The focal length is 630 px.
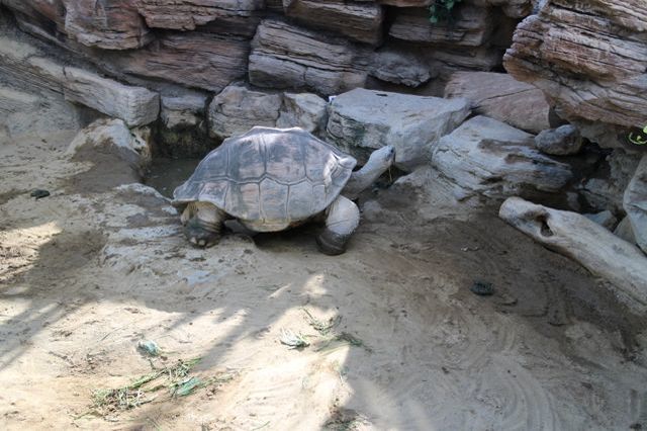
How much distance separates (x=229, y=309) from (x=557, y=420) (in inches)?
91.7

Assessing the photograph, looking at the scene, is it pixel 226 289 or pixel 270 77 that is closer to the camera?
pixel 226 289

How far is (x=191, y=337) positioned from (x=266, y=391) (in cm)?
83

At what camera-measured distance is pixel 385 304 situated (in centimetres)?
474

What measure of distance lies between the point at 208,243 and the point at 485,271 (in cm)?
243

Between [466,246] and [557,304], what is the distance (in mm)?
1064

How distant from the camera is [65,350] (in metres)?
4.20

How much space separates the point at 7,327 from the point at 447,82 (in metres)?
5.66

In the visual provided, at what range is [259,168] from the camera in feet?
18.1

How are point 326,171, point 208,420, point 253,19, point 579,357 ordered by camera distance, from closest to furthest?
1. point 208,420
2. point 579,357
3. point 326,171
4. point 253,19

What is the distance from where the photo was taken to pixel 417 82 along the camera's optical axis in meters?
7.88

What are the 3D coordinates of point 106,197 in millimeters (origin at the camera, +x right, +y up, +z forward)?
(-2309, 188, 6672)

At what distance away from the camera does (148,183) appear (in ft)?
25.7

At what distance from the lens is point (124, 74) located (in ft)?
27.8

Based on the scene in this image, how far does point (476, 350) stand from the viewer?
4.29 meters

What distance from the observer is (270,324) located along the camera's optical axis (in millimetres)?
4441

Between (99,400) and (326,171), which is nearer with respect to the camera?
(99,400)

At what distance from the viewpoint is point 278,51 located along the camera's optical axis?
803 cm

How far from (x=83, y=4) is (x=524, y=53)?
18.5 feet

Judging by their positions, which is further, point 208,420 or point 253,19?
point 253,19

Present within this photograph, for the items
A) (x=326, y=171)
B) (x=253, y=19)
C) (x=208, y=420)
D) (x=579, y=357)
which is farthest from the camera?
(x=253, y=19)

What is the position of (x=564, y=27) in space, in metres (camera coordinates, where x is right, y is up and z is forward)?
(1.79, 1.39, 4.65)

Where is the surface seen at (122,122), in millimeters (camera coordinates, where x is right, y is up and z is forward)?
(-2607, 1202, 8141)
